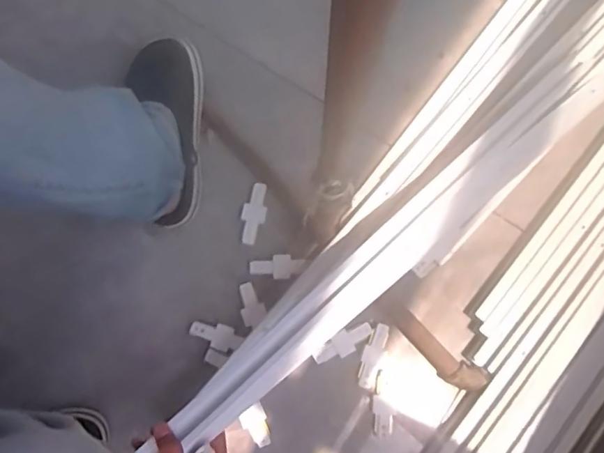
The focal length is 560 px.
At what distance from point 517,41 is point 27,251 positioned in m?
0.801

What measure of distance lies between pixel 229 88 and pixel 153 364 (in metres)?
0.429

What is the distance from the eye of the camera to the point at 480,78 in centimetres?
84.3

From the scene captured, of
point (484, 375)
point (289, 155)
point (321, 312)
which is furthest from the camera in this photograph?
point (289, 155)

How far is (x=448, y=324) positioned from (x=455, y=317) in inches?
0.54

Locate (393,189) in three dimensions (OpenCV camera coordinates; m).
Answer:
(0.133, -0.054, 0.806)

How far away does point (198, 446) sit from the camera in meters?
0.536

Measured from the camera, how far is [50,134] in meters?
0.565

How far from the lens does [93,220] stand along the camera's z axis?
79.9 cm

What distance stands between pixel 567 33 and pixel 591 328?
0.456m

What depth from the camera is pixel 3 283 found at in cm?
80.7

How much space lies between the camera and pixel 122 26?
2.834 feet

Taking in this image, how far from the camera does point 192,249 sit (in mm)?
806

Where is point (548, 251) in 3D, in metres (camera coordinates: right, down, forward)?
(0.361, 0.037, 0.814)

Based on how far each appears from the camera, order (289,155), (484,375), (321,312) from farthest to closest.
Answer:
(289,155) > (484,375) > (321,312)

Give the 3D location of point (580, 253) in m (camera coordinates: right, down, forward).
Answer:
(0.405, 0.039, 0.809)

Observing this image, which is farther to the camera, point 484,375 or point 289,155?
point 289,155

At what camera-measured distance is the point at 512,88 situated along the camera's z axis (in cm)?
83.6

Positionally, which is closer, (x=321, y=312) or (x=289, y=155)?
(x=321, y=312)

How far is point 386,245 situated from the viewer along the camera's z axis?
26.19 inches

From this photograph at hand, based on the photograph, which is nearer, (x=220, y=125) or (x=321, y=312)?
(x=321, y=312)

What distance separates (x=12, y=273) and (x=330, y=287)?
484 millimetres

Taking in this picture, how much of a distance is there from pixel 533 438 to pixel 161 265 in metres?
0.565
